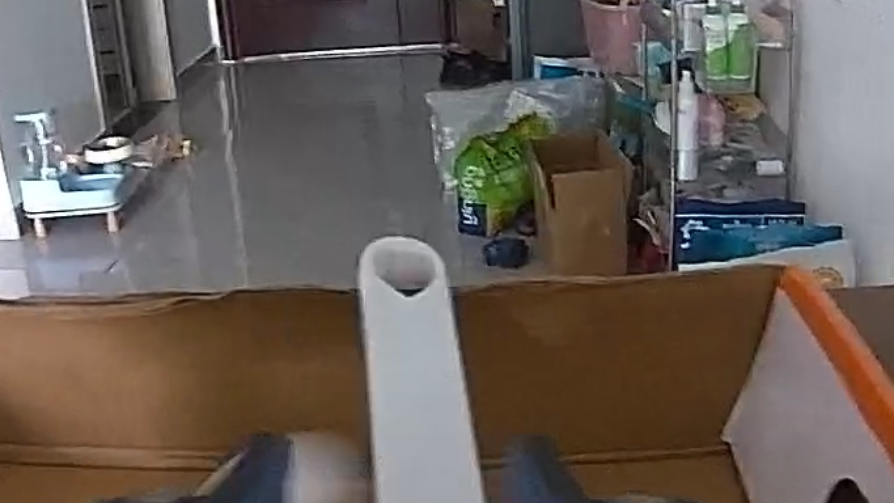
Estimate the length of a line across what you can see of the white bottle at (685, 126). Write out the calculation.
Actual size ~ 23.0 cm
Opposite edges: (685, 63), (685, 181)
Size in the image = 181 - 63 = 118 px
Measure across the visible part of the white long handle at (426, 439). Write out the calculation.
Actual size ~ 2.5 cm
Opposite edges: (372, 445), (473, 434)
Size in the image = sqrt((473 - 372)**2 + (445 - 434)**2) = 102 px
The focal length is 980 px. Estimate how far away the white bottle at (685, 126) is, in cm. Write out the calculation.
Depth = focal length * actual size / size in the image = 980 * 23.0 / 118 = 191.0 cm
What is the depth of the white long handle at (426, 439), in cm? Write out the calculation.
Depth = focal length * actual size / size in the image = 980 * 2.5 / 102 = 24.0 cm
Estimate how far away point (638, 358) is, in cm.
30.5
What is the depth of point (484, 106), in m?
2.643
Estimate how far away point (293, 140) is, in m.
3.487
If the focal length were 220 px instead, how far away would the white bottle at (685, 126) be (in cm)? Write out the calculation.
Depth = focal length * actual size / size in the image = 220 * 23.0 / 118 = 42.9 cm
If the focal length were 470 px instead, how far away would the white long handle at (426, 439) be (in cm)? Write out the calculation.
Depth = focal length * actual size / size in the image = 470 * 2.5 / 102 = 11.5 cm
